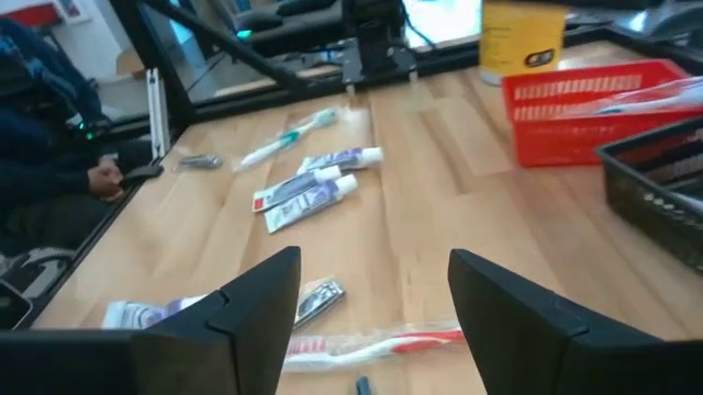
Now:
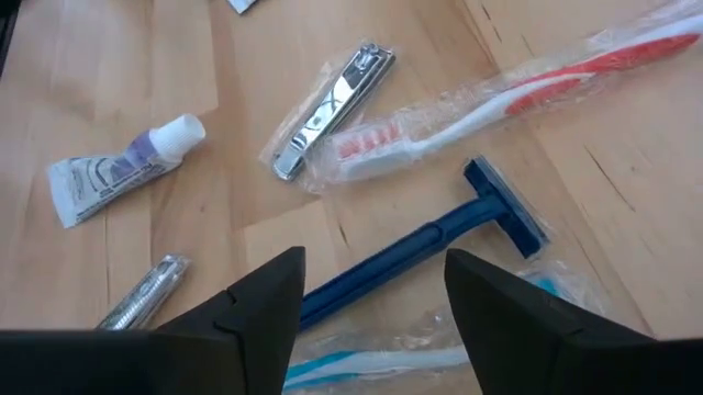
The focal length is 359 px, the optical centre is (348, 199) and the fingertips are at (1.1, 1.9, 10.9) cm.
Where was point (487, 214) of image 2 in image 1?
out of view
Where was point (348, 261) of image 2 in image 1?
out of view
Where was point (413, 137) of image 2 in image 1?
[332, 352]
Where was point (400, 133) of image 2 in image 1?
[326, 347]
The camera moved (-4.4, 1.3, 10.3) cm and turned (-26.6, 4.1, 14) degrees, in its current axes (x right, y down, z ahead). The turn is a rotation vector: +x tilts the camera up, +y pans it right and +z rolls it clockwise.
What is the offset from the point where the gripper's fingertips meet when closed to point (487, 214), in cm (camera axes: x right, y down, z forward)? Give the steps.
In image 1: out of view, so can't triangulate
Estimated depth: about 12.3 cm
Right of the camera = (x - centre x) * depth / focal length = (487 - 348) * 12.3 / 359 = 4.8 cm
Down from the camera = (y - centre y) * depth / focal length = (214 - 199) * 12.3 / 359 = 0.5 cm
From the fingertips = (right, down, depth) - fingertips = (4.8, 0.5, 12.3) - (1.1, 1.9, 10.9) = (3.7, -1.4, 1.4) cm
Between the fingers? no
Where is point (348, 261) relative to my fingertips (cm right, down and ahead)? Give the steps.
In image 1: out of view, so can't triangulate
Estimated depth: about 14.4 cm
Right of the camera = (x - centre x) * depth / focal length = (348 - 348) * 14.4 / 359 = 0.0 cm
Down from the camera = (y - centre y) * depth / focal length = (261 - 199) * 14.4 / 359 = 2.5 cm
From the fingertips = (right, down, depth) - fingertips = (0.0, 2.5, 14.4) - (1.1, 1.9, 10.9) = (-1.1, 0.6, 3.5) cm
Between the fingers? no
